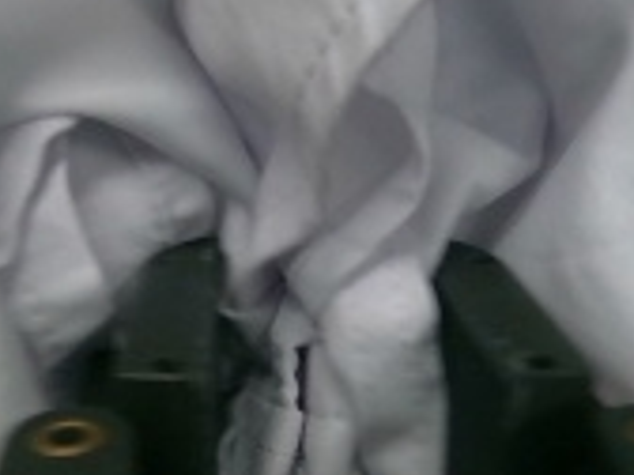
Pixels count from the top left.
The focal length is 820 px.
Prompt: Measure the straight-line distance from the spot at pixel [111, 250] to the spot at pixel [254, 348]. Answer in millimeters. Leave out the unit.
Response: 21

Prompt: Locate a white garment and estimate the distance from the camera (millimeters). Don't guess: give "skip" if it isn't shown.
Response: [488, 92], 102 mm

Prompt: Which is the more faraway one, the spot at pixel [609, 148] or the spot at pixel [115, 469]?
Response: spot at pixel [609, 148]

